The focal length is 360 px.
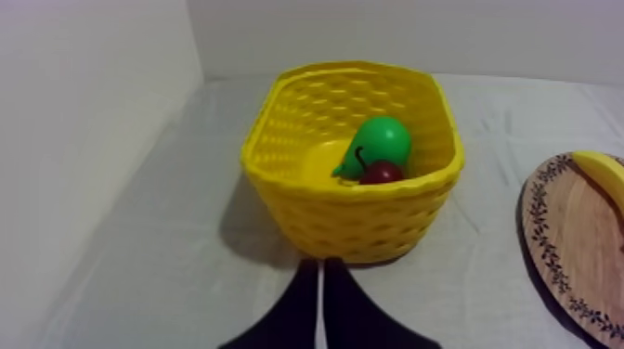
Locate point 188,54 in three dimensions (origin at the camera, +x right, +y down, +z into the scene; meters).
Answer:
(-0.249, -0.249, 0.666)

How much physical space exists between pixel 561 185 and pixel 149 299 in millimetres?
488

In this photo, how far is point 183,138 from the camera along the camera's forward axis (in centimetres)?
56.8

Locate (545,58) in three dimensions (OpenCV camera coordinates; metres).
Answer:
(0.469, -0.239, 0.581)

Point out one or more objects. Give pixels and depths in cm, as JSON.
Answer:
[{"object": "small red fruit", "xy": [382, 174], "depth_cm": 36.6}, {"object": "green pear", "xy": [379, 144], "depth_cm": 39.6}, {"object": "pale wall", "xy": [84, 111], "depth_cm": 39.5}]

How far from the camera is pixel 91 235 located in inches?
15.92

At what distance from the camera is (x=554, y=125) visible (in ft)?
1.534

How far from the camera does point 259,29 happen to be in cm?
66.1

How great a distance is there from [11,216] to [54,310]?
0.118 meters

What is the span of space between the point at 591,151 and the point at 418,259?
29.3 cm

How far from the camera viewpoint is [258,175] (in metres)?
0.284

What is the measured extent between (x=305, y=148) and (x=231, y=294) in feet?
0.690

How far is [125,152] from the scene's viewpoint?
0.486 metres

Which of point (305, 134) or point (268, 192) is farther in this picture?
point (305, 134)

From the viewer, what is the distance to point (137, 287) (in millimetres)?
343

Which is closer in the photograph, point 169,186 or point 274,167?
point 274,167

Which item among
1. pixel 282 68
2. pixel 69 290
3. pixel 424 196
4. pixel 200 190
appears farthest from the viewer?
pixel 282 68

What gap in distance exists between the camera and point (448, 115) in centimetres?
32.5
